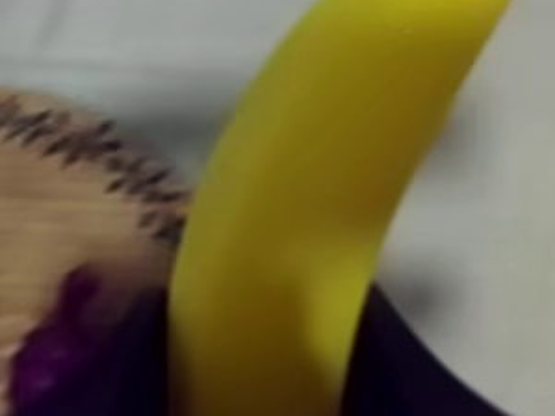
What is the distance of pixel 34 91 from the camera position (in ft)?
1.107

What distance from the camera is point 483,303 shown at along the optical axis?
33.2cm

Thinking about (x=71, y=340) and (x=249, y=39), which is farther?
(x=249, y=39)

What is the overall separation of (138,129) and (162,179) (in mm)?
32

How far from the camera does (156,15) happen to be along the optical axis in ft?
1.153

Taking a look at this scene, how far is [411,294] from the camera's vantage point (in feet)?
1.096

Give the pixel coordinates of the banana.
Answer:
[333,181]

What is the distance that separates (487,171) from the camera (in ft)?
1.110

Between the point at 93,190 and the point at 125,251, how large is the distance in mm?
33

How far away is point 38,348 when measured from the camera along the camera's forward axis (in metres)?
0.291

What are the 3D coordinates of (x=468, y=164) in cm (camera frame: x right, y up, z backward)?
(9.2, 2.1, -33.9)

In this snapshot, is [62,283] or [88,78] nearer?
[62,283]

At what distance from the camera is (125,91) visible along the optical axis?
348 millimetres

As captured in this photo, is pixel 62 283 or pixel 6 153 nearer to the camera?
pixel 62 283

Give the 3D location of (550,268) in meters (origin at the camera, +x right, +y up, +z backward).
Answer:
(0.132, -0.030, -0.333)

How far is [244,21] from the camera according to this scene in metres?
0.349

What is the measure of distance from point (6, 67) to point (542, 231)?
283 mm

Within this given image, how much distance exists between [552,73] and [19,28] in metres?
0.276
